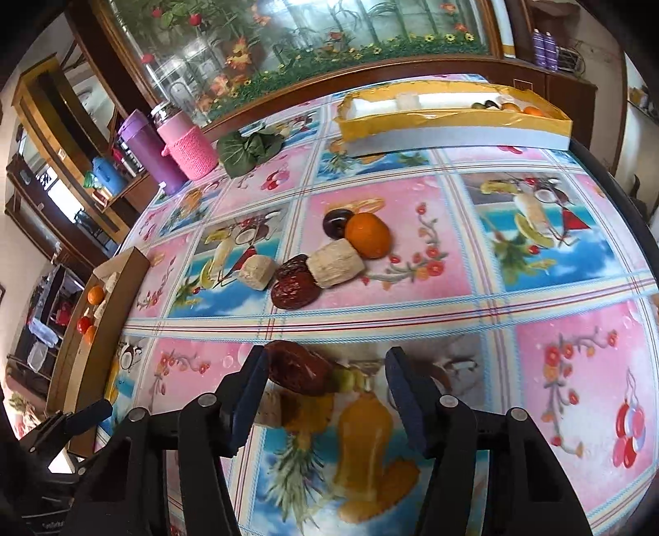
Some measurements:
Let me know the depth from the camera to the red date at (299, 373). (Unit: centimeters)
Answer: about 12.3 cm
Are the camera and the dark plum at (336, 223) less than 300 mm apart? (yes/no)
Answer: yes
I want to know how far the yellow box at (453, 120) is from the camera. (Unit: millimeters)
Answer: about 191 mm
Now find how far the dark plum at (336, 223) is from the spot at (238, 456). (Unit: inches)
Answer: about 6.9 in
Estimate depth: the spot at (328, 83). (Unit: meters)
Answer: about 0.896 m
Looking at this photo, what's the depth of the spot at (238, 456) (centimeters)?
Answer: about 12.4 cm
